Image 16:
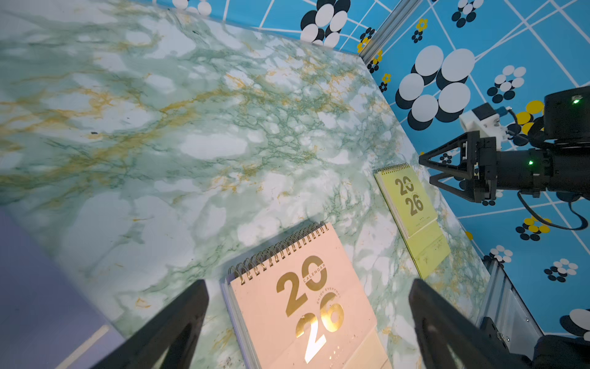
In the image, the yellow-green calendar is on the right.
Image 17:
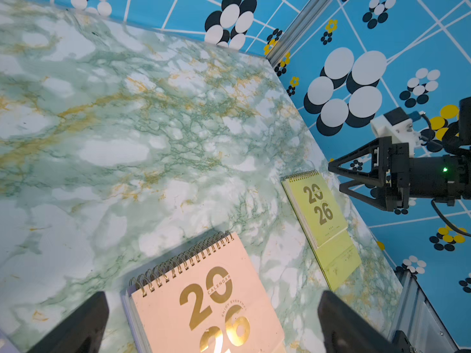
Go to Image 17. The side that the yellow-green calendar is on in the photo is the right.
